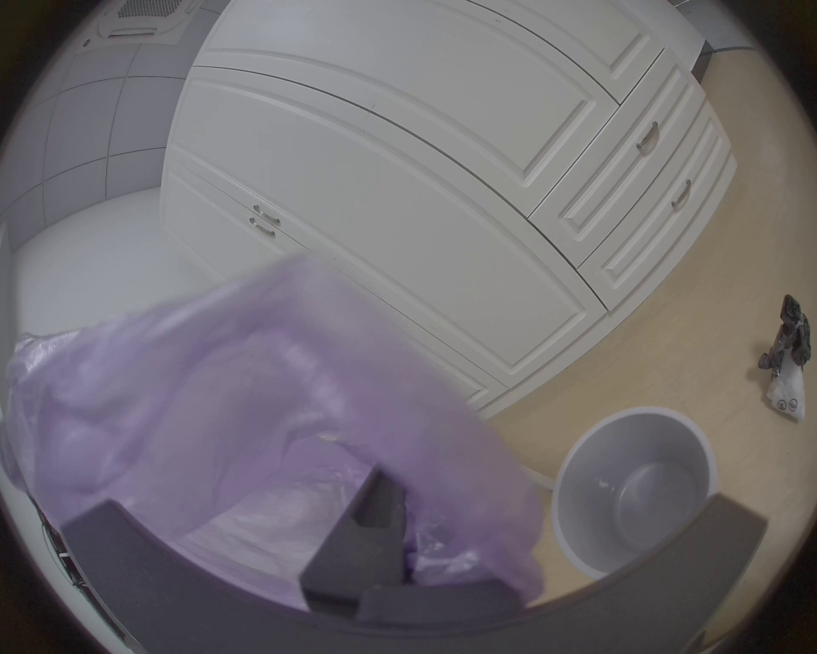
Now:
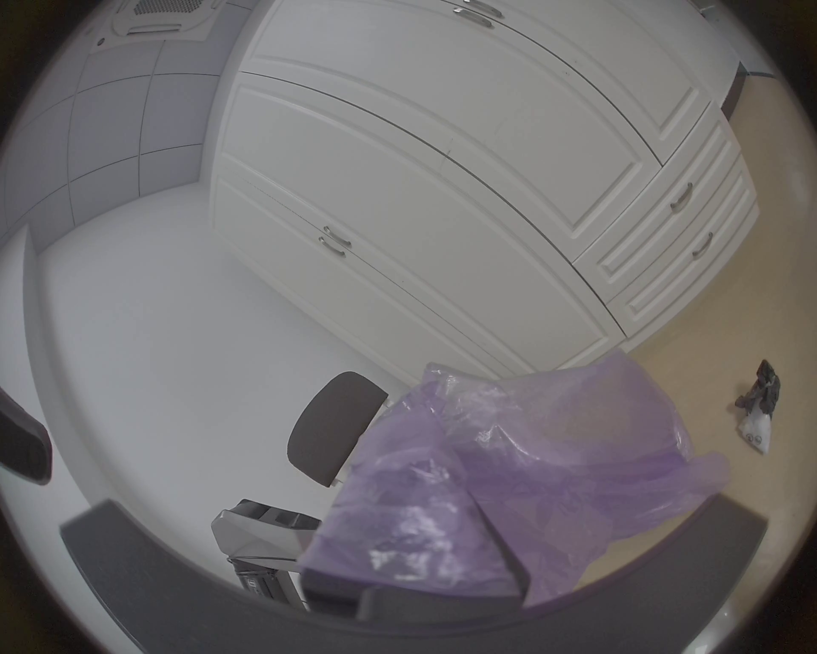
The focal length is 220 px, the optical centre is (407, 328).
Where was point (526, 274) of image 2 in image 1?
[473, 235]
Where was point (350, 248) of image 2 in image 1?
[279, 226]
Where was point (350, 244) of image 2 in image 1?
[279, 222]
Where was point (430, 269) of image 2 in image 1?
[362, 240]
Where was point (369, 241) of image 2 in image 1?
[297, 215]
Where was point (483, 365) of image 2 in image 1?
[438, 357]
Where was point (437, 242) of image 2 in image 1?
[367, 207]
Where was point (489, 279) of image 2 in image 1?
[431, 246]
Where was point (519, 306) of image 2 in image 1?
[470, 278]
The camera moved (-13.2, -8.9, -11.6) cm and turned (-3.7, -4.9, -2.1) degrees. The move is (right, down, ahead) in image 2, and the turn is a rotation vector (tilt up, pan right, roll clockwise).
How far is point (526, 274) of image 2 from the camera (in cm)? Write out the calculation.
Same point in image 1: (473, 235)
Lens distortion: too large to triangulate
Depth ≈ 57.2 cm
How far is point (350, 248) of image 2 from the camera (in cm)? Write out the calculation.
Same point in image 1: (279, 226)
Lens distortion: too large to triangulate
Depth ≈ 68.8 cm
